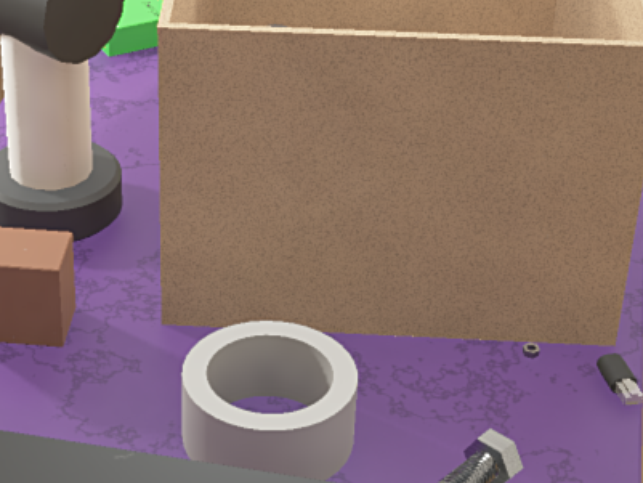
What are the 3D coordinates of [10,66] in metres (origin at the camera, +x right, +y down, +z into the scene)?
(-0.213, -0.120, 1.139)

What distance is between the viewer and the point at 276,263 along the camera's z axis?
1087mm

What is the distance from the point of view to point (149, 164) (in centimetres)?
128.6

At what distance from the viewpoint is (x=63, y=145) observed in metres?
1.168

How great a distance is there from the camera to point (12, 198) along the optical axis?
3.850 ft

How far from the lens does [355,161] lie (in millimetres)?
1043

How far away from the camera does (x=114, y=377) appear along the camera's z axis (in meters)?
1.067

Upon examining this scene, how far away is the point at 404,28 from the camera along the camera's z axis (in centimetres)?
142.8

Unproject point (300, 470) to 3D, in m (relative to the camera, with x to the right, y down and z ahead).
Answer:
(-0.012, 0.133, 0.979)

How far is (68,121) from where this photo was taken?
45.65 inches

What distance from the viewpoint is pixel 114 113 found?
1.350 metres
